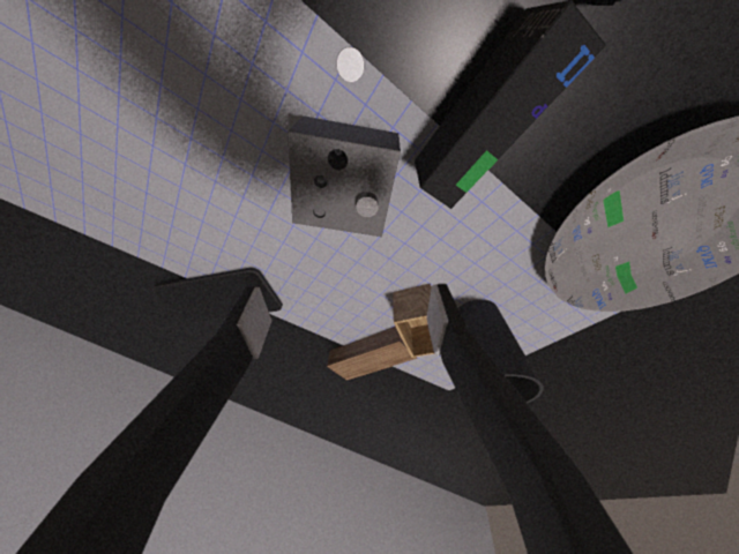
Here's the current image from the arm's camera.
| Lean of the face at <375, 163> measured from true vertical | 90 deg |
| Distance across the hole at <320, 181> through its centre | 10 millimetres |
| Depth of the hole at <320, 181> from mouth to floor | 7 millimetres |
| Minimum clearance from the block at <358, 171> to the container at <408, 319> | 109 millimetres |
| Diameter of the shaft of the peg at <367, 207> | 16 millimetres |
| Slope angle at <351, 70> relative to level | 0 deg |
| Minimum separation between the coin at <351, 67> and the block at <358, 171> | 27 millimetres |
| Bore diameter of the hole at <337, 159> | 14 millimetres |
